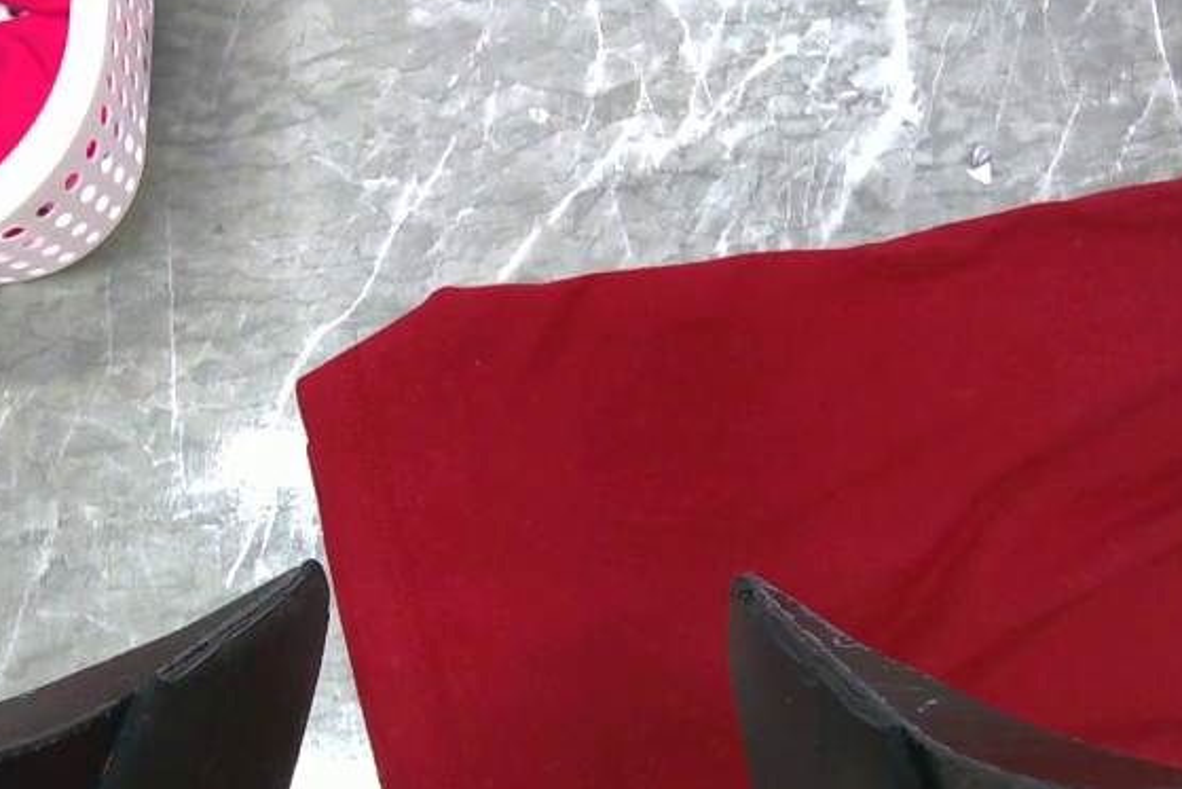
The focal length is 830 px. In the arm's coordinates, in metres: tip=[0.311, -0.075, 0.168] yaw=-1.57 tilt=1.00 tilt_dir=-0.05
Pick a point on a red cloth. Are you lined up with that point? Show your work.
Red cloth: pixel (963, 432)
Going straight down, the gripper lands at: (507, 588)
Offset right in the image: about 0.171 m
Offset up in the image: about 0.061 m
Image right, in the arm's axes = (cos(yaw), sin(yaw)) = (cos(-1.57), sin(-1.57)) = (0.001, -1.000)
Image up, in the arm's axes = (-sin(yaw), cos(yaw)) = (1.000, 0.001)
Move = offset right * image right + offset up * image up = 0.171 * (0.001, -1.000) + 0.061 * (1.000, 0.001) = (0.061, -0.171) m
Goal = tip + move = (0.311, -0.075) + (0.061, -0.171) = (0.372, -0.246) m
Length of the move = sqrt(0.061^2 + (-0.171)^2) = 0.182 m
Lined up (within 0.02 m)? 0.182 >= 0.02, so no
